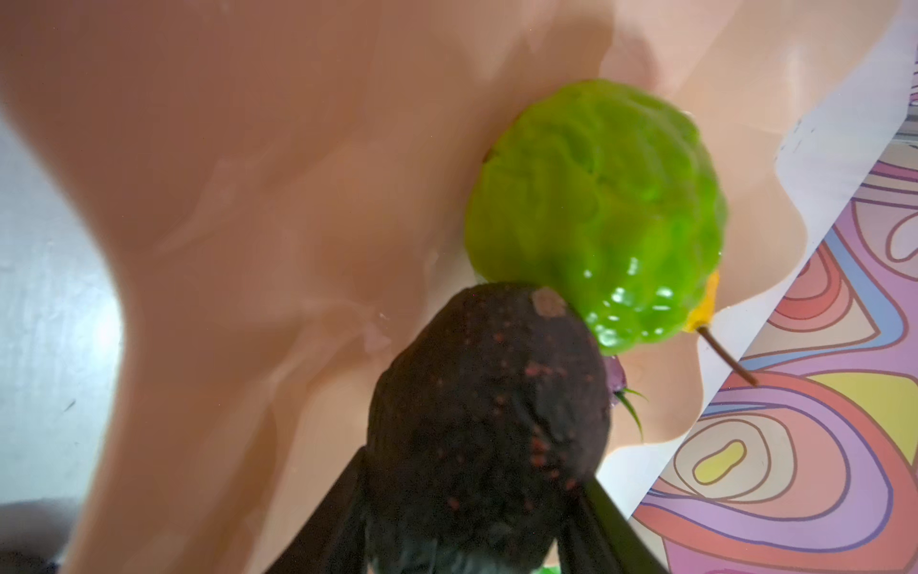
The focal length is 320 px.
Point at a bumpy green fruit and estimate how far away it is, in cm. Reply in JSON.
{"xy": [597, 212], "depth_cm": 7.3}
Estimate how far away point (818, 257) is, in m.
0.48
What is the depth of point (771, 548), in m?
0.46
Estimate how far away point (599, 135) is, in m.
0.07
